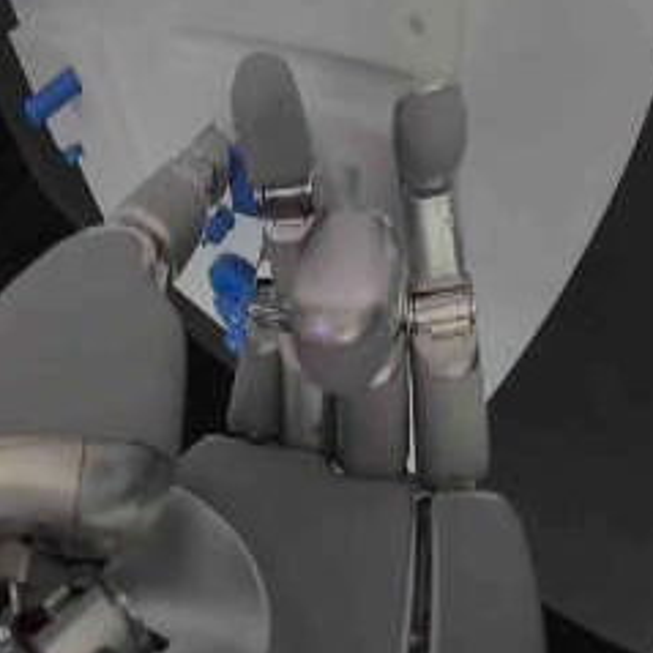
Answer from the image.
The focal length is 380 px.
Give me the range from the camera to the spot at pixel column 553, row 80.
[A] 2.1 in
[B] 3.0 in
B
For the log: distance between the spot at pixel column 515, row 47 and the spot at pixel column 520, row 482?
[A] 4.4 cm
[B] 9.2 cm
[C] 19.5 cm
C
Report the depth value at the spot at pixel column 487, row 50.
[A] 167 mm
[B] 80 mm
B
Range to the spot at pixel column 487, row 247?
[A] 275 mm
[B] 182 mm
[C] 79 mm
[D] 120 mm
D
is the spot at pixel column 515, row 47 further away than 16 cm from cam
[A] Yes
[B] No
B
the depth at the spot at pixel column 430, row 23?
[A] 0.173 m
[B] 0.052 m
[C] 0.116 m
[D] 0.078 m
D
